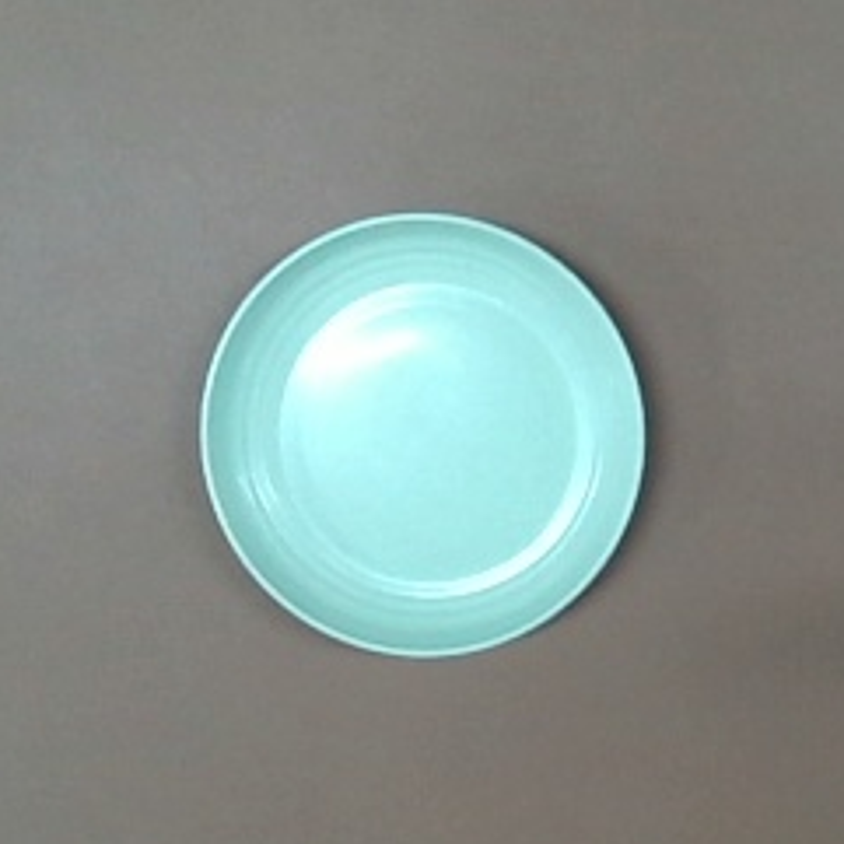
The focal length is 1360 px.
the green plate at pixel 422,439_width: 20 cm
the green plate at pixel 422,439 depth: 63 cm
